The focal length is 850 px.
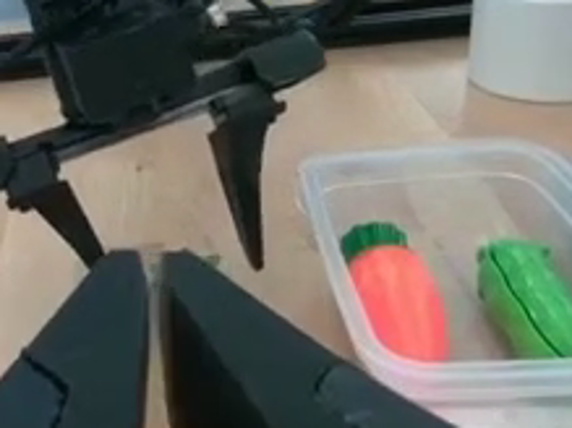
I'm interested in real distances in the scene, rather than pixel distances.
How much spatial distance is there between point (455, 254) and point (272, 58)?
147mm

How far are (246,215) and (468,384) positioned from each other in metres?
0.13

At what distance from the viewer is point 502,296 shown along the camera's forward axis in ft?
1.27

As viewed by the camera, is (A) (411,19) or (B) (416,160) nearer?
(B) (416,160)

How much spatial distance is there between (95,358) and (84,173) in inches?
19.37

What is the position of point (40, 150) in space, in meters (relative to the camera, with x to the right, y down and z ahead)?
(-0.109, -0.028, 0.364)

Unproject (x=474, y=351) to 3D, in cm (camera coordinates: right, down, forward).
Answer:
(7.6, 5.8, 39.6)

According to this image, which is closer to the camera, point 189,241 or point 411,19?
point 189,241

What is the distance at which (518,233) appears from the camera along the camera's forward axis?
45.9 centimetres

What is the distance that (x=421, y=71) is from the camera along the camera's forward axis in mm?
684

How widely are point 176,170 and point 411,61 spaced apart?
0.25m

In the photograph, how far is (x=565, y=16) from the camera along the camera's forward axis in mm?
600

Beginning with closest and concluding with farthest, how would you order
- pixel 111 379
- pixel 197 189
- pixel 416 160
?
pixel 111 379 → pixel 416 160 → pixel 197 189

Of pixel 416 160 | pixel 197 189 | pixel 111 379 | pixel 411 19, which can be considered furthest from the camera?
pixel 411 19

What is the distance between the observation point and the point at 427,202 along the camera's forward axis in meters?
0.47

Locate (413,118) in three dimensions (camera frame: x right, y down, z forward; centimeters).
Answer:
(8.3, -6.6, 61.2)

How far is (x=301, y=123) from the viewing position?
0.61 m

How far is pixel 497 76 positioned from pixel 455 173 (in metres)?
0.21

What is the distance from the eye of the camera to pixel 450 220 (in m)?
0.48

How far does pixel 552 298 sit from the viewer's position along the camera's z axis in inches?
14.84

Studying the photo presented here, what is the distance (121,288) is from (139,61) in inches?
10.34

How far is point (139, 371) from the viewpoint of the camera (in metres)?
0.07
